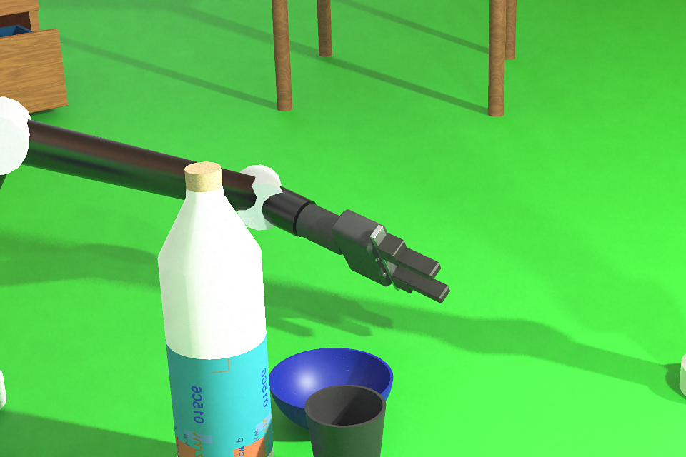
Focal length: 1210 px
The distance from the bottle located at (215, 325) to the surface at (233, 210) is 0.10 metres.
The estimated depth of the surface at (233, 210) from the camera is 1.02 metres.
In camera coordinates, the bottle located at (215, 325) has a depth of 1.01 metres.
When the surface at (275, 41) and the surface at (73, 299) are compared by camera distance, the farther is the surface at (275, 41).
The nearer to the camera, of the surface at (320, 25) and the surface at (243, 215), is the surface at (243, 215).
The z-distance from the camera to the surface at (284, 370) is 1.24 metres.
